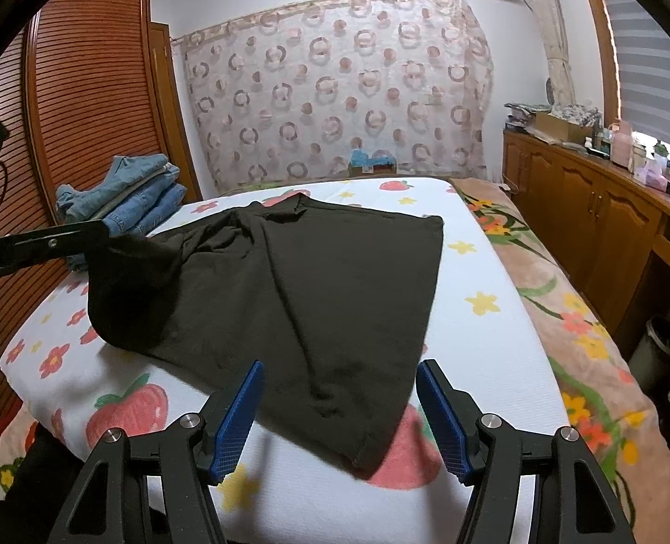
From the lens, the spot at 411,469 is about 10.1 centimetres away.
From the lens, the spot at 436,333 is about 16.7 centimetres away.
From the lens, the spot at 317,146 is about 205.7 centimetres away.
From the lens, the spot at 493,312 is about 17.3 centimetres away.
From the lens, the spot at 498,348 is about 14.8 centimetres away.
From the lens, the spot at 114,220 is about 39.3 centimetres away.
